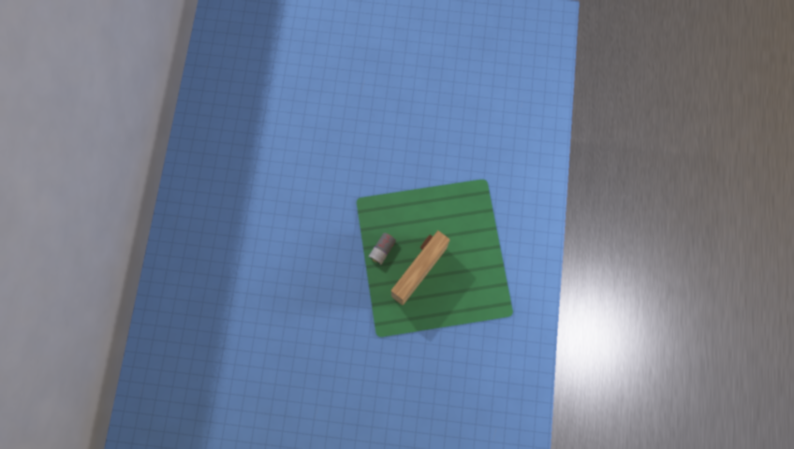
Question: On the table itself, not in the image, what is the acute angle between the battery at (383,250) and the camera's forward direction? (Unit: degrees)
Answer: 31

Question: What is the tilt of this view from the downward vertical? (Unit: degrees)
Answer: 13

